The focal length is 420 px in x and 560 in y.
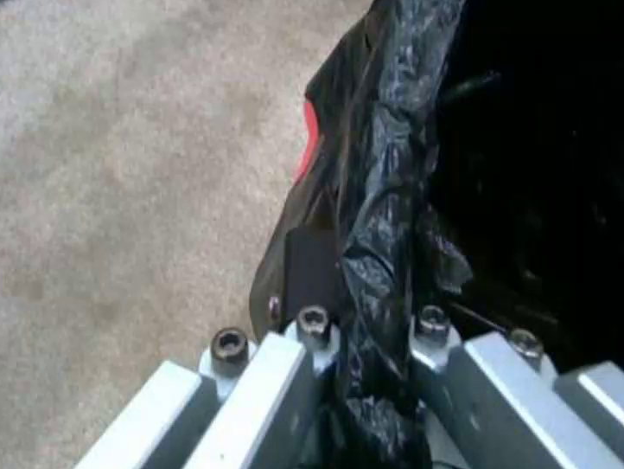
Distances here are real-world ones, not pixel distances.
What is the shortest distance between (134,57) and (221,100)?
115mm

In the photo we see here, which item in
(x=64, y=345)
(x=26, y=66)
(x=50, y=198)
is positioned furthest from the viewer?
(x=26, y=66)

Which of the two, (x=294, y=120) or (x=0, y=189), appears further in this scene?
(x=294, y=120)

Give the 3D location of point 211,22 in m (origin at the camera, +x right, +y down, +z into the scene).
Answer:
(-0.147, -0.234, 0.610)

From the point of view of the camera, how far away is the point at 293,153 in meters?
0.565

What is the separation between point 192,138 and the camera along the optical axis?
20.00 inches

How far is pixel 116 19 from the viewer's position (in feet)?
1.773

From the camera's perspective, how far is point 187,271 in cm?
43.6

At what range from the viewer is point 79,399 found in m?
0.350

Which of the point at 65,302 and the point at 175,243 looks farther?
the point at 175,243

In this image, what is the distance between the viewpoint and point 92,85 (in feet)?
1.584

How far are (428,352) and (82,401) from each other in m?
0.345

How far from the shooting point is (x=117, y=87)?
496mm

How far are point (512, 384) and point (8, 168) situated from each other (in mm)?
474

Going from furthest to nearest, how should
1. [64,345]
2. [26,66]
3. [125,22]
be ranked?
[125,22] > [26,66] > [64,345]

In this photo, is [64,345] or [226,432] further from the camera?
[64,345]

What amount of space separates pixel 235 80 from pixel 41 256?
29.8cm

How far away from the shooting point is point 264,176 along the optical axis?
0.528 m

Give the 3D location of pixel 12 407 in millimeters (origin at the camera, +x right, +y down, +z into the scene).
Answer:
(-236, 103, 329)

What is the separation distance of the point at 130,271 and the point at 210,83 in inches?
9.27

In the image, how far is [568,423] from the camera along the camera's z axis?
7.0cm

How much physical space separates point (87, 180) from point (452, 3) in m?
0.416

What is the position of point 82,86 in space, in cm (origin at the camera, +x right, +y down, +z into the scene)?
(-26.5, -12.8, 47.8)
